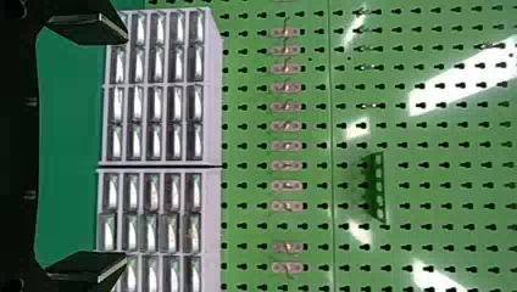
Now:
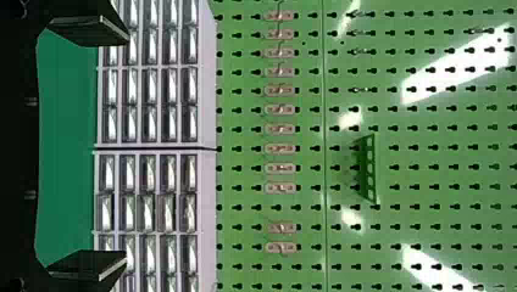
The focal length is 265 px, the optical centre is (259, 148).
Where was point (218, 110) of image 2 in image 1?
[224, 126]
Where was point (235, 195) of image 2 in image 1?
[241, 213]
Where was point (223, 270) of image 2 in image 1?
[228, 291]
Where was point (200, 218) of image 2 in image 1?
[204, 239]
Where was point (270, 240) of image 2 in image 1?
[275, 260]
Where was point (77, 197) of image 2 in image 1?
[80, 217]
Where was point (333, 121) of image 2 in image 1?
[340, 137]
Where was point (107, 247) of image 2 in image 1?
hidden
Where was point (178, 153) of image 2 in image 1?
[183, 172]
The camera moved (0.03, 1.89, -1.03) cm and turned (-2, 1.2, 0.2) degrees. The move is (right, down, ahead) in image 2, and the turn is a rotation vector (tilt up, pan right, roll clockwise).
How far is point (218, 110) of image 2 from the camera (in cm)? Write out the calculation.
In image 1: (224, 126)
Lens distortion: small
Corrected for the turn = (224, 126) rotated by (2, -1.2, -0.2) degrees = (218, 117)
Parallax in y = 117 − 110 = 7 px, too small to triangulate
Depth by eye ≈ 68.5 cm
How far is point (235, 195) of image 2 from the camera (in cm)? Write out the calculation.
In image 1: (241, 213)
Lens distortion: small
Corrected for the turn = (241, 213) rotated by (2, -1.2, -0.2) degrees = (236, 203)
Parallax in y = 203 − 195 = 8 px, too small to triangulate
Depth by eye ≈ 67.1 cm
